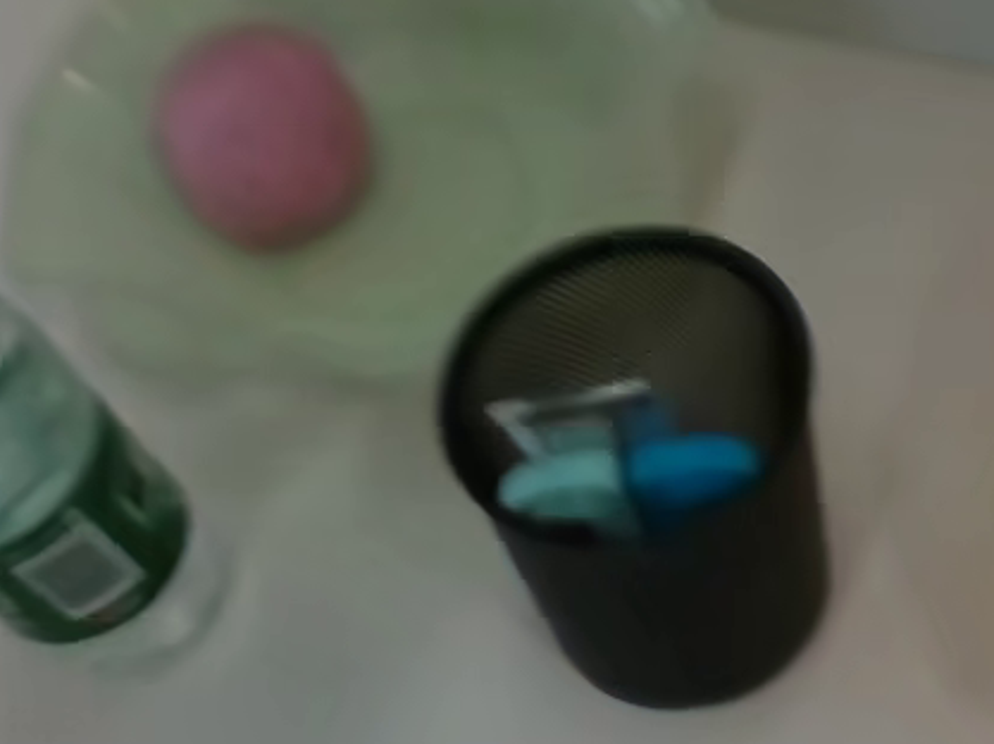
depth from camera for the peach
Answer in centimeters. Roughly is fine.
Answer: 44 cm
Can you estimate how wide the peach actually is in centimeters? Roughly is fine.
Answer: 6 cm
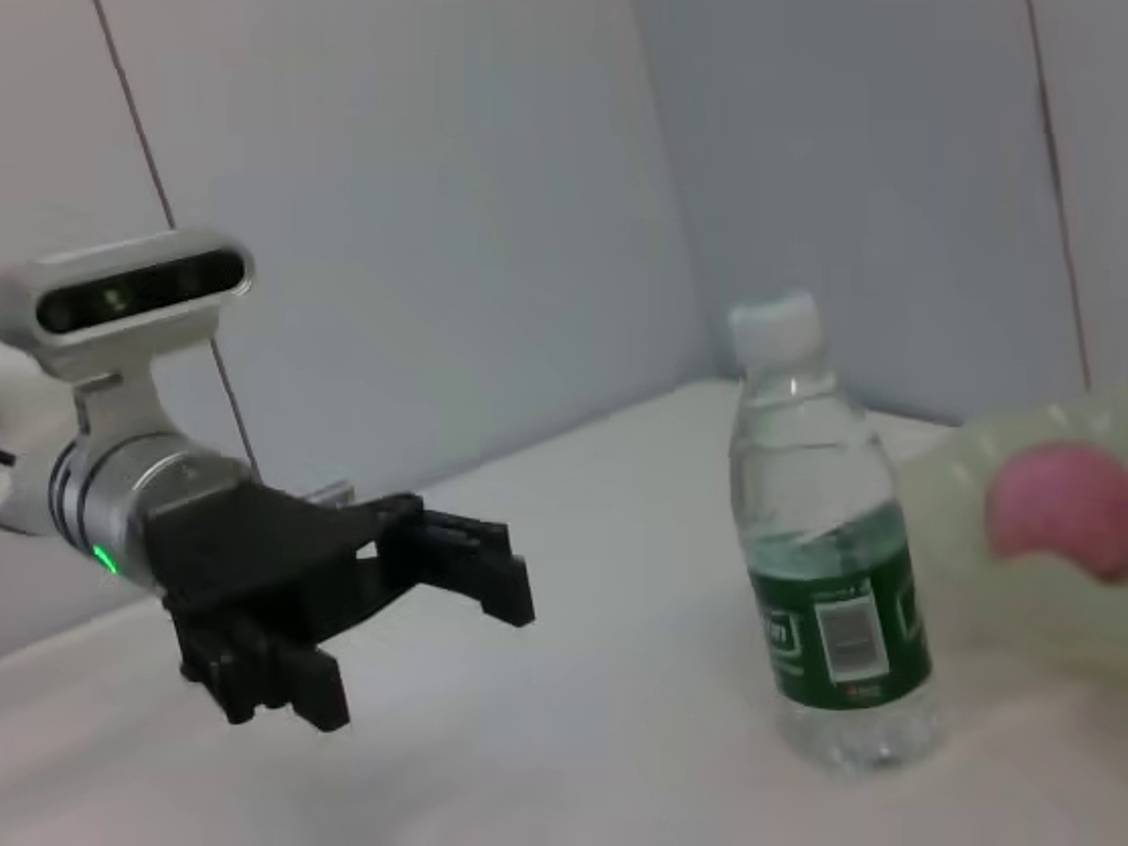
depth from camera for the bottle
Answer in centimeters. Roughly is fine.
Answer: 44 cm
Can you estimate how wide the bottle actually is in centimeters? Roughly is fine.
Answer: 6 cm
